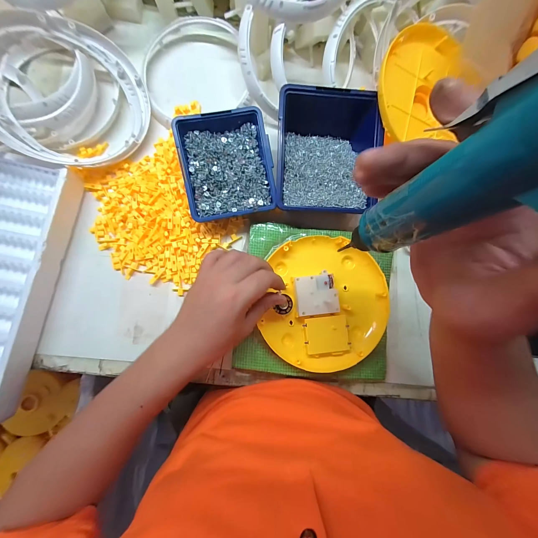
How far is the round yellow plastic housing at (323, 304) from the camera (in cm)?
33.1
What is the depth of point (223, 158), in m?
0.31
